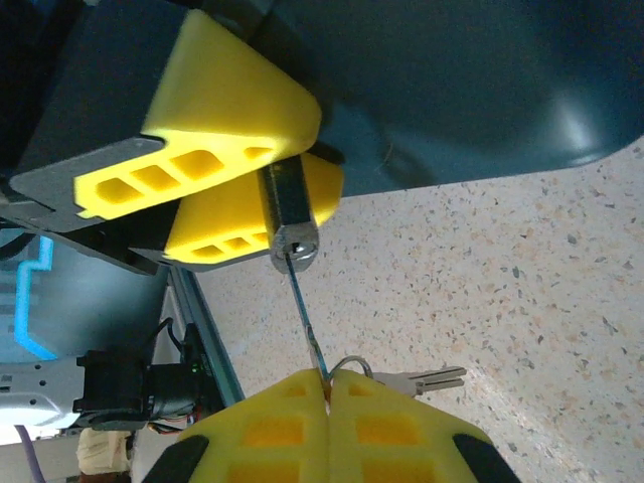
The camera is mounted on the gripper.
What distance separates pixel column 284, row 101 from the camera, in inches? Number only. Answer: 3.9
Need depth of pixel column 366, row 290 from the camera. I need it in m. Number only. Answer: 0.257
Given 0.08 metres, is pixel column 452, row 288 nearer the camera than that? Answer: No
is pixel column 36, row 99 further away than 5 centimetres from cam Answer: Yes
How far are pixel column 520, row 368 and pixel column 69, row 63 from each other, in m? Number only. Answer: 0.190
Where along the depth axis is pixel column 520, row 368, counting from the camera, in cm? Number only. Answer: 16.6
